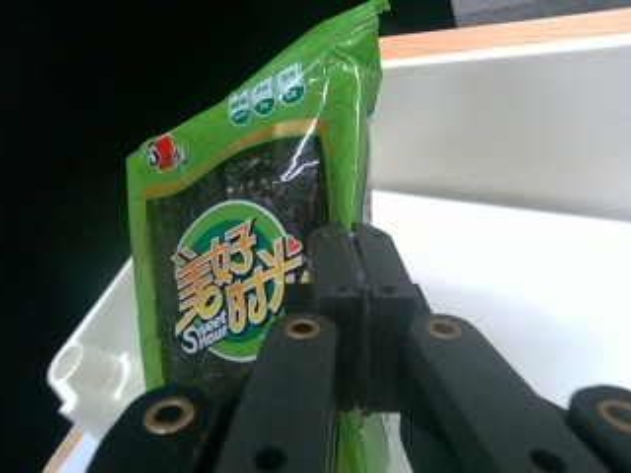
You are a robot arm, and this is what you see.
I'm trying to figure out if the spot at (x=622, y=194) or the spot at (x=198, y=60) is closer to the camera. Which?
spot at (x=622, y=194)

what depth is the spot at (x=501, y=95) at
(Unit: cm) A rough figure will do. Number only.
17

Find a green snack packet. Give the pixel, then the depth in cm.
(x=253, y=245), 14 centimetres

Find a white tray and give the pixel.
(x=584, y=127)

